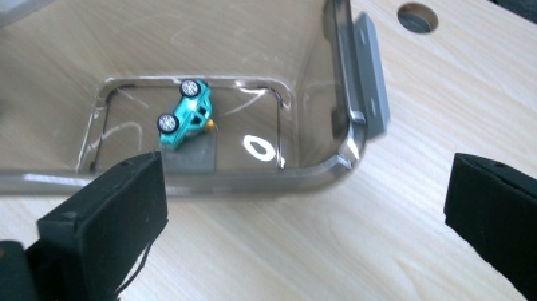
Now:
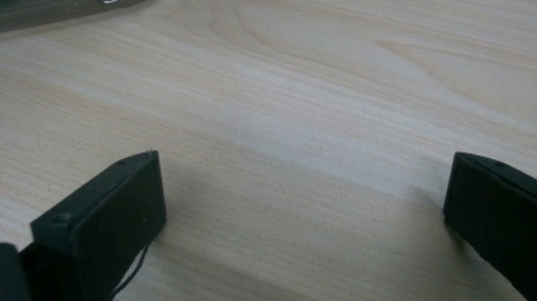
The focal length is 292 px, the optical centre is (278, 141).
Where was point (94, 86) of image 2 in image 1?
[250, 247]
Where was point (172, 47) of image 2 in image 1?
[291, 232]
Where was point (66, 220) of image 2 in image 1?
on the gripper
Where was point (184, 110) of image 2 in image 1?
[291, 277]
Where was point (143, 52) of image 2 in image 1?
[276, 231]
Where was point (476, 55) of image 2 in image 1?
[448, 287]
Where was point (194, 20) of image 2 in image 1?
[305, 215]
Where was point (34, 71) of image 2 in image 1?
[221, 227]
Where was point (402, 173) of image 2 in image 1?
out of view
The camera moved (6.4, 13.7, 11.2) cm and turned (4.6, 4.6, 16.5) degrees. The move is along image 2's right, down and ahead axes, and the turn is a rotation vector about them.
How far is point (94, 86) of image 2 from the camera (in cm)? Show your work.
In image 1: (250, 247)
Lens distortion: small
Corrected for the turn = (250, 247) rotated by (-4.6, -4.6, -16.5) degrees = (261, 282)
Disparity in y = 282 - 86 = 196 px
Pixels from centre = 282 - 141 = 141 px
Depth = (focal length × move down - pixels from centre × move ahead) / disparity = (292 × 13.7 - 141 × 11.2) / 196 = (4000.4 - 1579.2) / 196 = 2421.2 / 196 = 12.4 cm
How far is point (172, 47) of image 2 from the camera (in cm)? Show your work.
In image 1: (291, 232)
Lens distortion: small
Corrected for the turn = (291, 232) rotated by (-4.6, -4.6, -16.5) degrees = (297, 253)
Disparity in y = 253 - 47 = 206 px
Pixels from centre = 253 - 141 = 112 px
Depth = (focal length × move down - pixels from centre × move ahead) / disparity = (292 × 13.7 - 112 × 11.2) / 206 = (4000.4 - 1254.4) / 206 = 2746 / 206 = 13.3 cm
